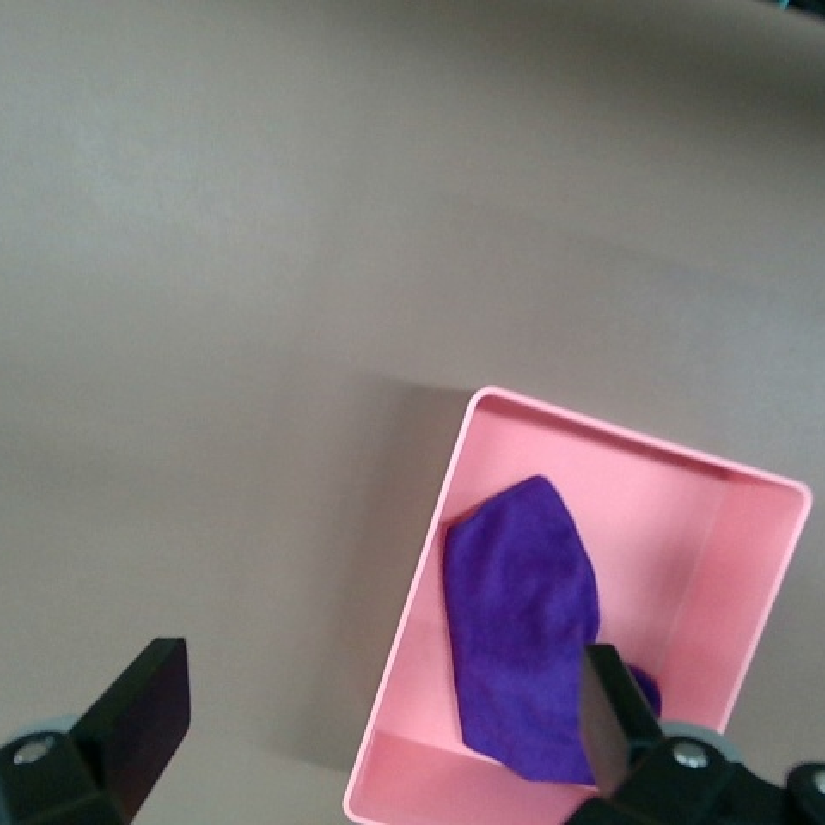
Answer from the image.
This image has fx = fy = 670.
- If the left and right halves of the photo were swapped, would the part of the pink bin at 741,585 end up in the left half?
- Yes.
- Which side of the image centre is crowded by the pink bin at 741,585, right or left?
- Right.
